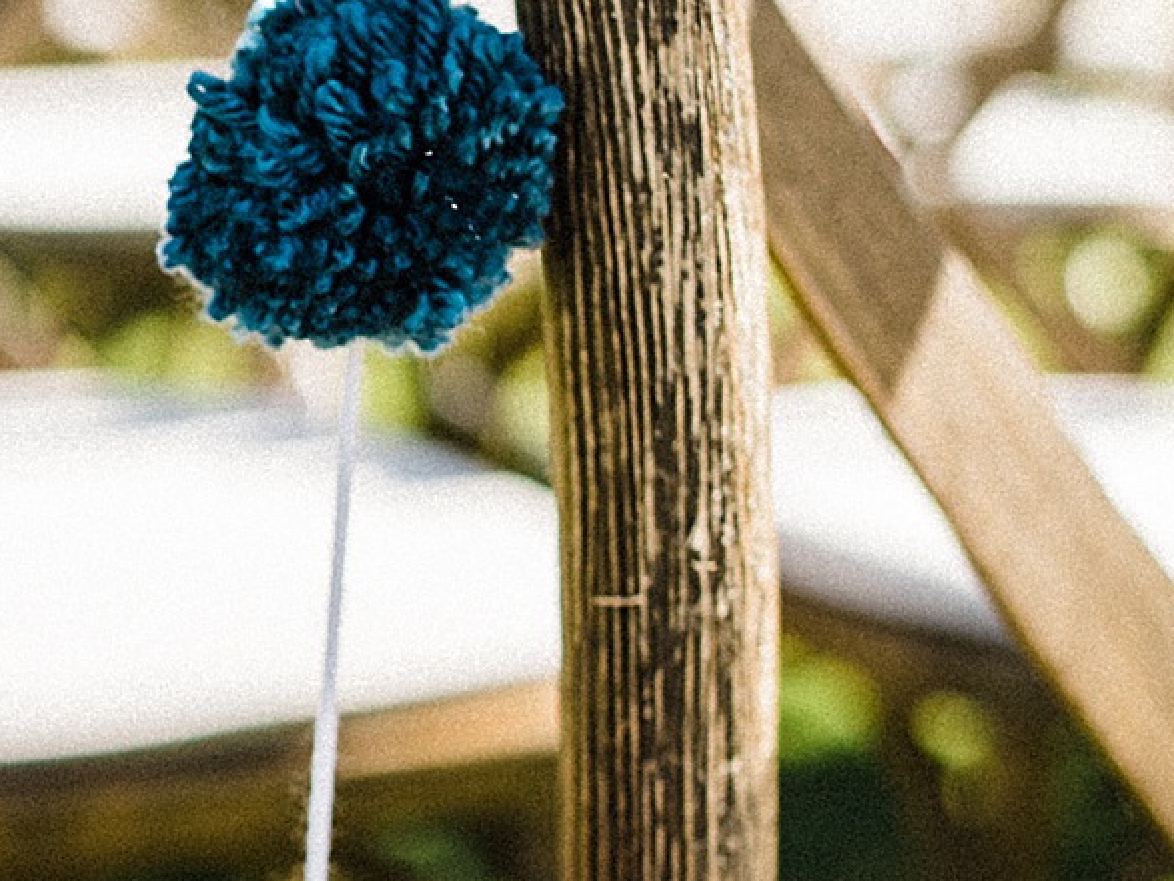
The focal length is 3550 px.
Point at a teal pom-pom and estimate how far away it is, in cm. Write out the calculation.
Location: (366, 164)
Edges: (222, 322), (492, 22)
Size in the image = sqrt((492 - 222)**2 + (322 - 22)**2) = 404 px
True size ~ 4.9 cm
Depth = focal length * true size / size in the image = 3550 * 4.9 / 404 = 43.1 cm
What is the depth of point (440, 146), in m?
0.428
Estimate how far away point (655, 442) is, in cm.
45.3
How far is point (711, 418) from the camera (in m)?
0.455
